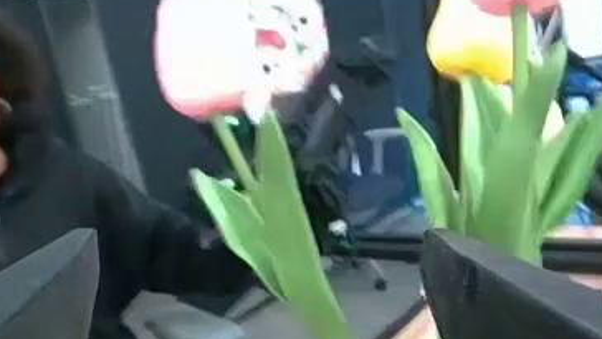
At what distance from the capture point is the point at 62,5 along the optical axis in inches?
82.15

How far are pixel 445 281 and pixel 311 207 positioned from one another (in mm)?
817

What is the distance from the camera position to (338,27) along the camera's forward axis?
342.4 centimetres

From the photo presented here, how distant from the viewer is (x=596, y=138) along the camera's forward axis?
18.9 centimetres

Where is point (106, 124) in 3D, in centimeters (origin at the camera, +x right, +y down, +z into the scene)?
(-82.1, -18.9, 217.7)

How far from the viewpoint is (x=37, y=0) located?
80.86 inches

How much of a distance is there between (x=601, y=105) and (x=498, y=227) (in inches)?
2.52

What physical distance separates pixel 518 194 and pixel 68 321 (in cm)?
12.3

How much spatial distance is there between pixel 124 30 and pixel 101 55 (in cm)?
15.6

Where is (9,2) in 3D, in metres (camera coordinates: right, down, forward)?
(-1.150, -0.662, 1.967)

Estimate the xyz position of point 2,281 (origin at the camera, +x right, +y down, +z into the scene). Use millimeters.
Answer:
(-44, 17, 74)

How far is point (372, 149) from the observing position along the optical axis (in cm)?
336.2

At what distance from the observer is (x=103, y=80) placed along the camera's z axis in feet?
7.032

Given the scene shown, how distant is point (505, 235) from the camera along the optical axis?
16.2cm

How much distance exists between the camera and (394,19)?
12.151 feet

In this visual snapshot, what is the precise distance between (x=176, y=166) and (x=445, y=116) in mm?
1696

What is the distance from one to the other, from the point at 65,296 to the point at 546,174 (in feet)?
0.521

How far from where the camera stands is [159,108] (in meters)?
2.256
